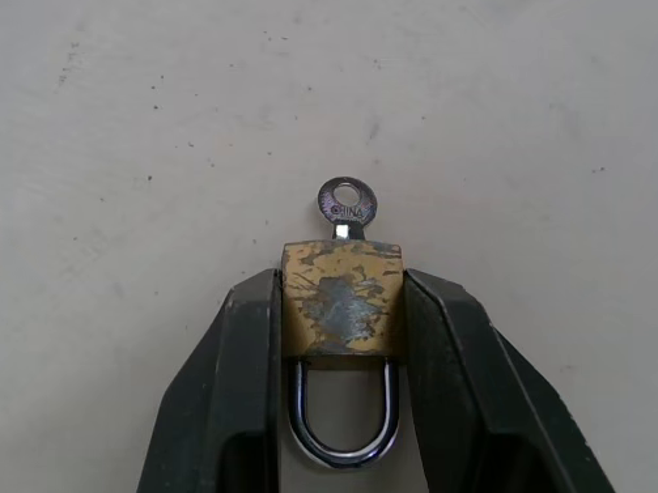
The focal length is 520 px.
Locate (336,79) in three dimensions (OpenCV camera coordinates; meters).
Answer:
(0.002, -0.042, 0.130)

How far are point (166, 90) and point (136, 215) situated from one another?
3.4 centimetres

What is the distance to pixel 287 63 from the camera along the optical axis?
13.0cm

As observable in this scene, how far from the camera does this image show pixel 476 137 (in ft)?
0.424

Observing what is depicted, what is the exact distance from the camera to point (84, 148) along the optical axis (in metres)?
0.113

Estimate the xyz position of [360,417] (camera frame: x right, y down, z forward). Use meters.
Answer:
(0.006, 0.034, 0.103)

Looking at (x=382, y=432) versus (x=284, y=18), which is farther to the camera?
(x=284, y=18)

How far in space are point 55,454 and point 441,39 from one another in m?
0.132

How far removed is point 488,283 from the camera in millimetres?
111

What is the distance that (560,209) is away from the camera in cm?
12.4

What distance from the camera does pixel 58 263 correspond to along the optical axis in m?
0.102

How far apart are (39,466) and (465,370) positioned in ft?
0.243

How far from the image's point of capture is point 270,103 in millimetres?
124

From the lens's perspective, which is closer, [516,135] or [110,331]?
[110,331]

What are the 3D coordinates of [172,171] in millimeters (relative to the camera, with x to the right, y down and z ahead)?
(-35, -17, 114)

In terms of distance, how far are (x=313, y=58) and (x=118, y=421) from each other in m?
0.096

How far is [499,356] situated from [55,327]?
0.080 meters

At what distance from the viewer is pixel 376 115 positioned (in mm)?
127

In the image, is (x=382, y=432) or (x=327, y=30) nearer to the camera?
(x=382, y=432)

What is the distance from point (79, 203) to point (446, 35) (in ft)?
0.337

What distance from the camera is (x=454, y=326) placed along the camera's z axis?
0.076m
